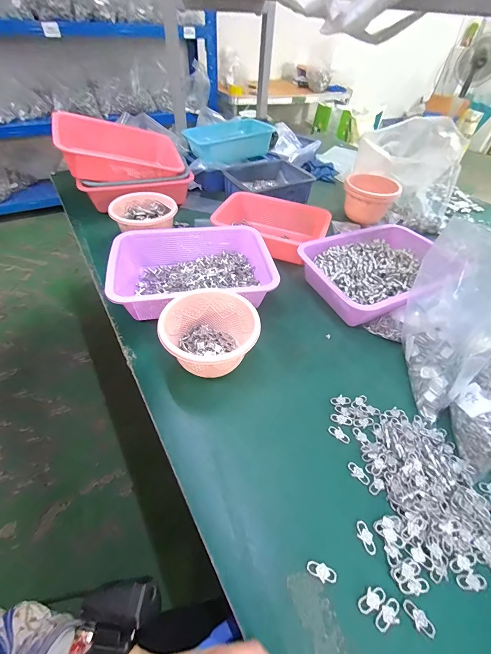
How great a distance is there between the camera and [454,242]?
31.63 inches

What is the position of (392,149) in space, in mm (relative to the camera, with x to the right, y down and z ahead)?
(420, -508, 836)

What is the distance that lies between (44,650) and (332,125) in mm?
2907

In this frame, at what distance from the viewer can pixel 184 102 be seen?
7.312 ft

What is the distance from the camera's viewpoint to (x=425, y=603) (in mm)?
303

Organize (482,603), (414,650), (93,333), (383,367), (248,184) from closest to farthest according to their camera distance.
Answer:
(414,650) < (482,603) < (383,367) < (248,184) < (93,333)

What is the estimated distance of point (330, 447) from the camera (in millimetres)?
411

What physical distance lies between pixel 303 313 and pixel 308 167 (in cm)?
74.7

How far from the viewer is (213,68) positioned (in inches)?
81.74

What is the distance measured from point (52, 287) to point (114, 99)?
4.527 ft

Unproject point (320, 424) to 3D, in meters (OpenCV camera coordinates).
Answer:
(0.111, 0.145, 0.434)

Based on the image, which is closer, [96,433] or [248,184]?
[248,184]

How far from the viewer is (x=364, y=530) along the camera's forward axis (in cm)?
34.4

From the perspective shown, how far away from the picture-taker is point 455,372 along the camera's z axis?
47.9cm

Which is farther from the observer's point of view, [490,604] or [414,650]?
[490,604]

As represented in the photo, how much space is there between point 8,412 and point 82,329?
1.531ft

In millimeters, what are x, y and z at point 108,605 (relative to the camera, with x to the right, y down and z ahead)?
(-132, 269, 282)

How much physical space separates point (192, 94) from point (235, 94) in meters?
0.358

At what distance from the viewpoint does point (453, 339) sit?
1.674ft

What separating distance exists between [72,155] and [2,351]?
1.121 metres

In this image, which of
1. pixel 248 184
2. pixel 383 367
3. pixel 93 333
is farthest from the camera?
pixel 93 333

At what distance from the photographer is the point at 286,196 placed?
88.3 centimetres

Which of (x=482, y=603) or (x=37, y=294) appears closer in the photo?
(x=482, y=603)
